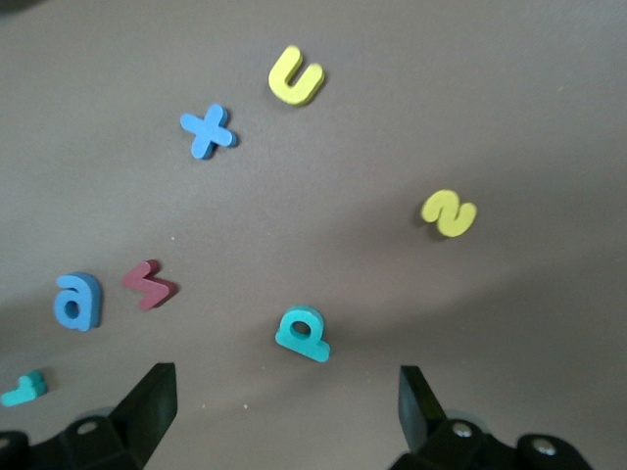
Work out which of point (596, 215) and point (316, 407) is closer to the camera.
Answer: That's point (596, 215).
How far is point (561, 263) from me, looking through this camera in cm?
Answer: About 19.4 cm from the camera.
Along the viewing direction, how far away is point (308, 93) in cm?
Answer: Estimated at 19.0 cm.
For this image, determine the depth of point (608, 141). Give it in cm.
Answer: That's 18.4 cm.
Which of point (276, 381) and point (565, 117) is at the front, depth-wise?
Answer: That's point (565, 117).
